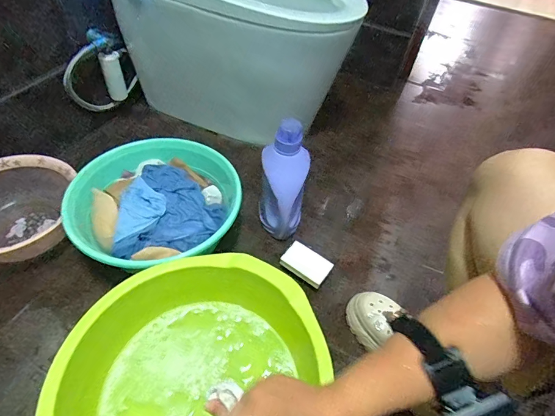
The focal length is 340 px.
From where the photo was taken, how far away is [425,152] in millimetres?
1244

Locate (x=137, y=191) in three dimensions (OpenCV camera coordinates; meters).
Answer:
(-0.341, -0.041, 0.840)

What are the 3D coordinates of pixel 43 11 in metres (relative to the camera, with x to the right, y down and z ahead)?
(-0.570, -0.478, 0.838)

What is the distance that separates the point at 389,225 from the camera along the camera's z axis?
3.227 ft

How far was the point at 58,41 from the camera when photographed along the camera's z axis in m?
0.895

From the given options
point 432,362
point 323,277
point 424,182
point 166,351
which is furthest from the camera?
point 424,182

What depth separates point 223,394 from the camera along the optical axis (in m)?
0.399

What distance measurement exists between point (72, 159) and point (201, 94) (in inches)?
17.07

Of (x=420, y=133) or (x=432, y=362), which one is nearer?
(x=432, y=362)

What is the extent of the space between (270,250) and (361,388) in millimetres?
574

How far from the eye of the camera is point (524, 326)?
0.296m

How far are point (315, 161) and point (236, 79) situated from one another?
13.81 inches

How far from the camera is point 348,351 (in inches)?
28.78

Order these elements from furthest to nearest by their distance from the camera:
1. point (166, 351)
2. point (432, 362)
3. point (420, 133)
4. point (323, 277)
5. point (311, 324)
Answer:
point (420, 133), point (323, 277), point (166, 351), point (311, 324), point (432, 362)

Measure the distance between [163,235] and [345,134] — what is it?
751mm

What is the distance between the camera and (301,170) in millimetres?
781

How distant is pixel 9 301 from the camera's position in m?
0.743

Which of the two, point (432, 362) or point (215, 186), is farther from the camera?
point (215, 186)

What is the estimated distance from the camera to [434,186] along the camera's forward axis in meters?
1.119

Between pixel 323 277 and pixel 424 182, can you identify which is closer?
pixel 323 277

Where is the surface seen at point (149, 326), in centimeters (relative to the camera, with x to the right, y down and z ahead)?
(-24.5, 22.6, 66.0)

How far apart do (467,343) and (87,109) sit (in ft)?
3.669

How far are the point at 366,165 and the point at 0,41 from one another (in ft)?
3.416
